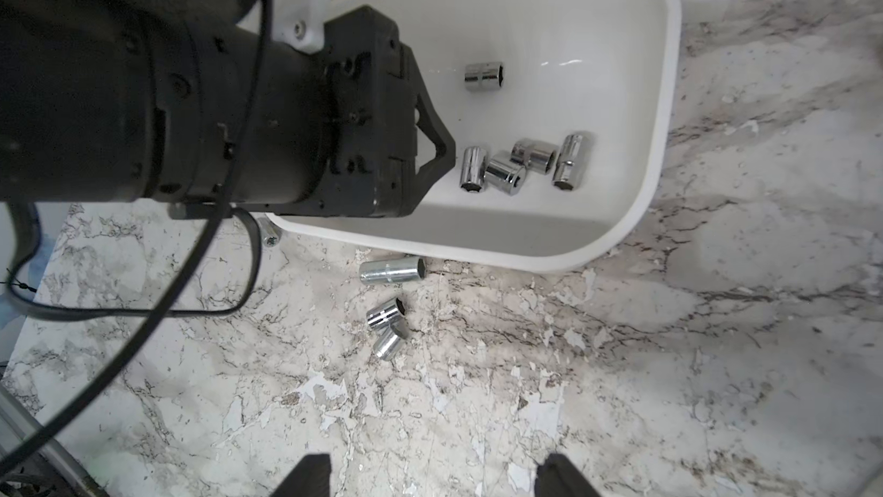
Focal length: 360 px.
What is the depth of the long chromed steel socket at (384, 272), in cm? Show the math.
Actual span: about 5.1 cm
Opposite edges: (359, 276), (425, 267)
Span in pixels = sqrt((425 - 359)^2 + (276 - 267)^2) = 67 px
Distance from the camera = focal length * actual span / span in pixels = 360 * 5.1 / 67 = 27.4 cm
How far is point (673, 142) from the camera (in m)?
0.216
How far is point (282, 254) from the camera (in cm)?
31.7
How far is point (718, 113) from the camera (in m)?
0.210
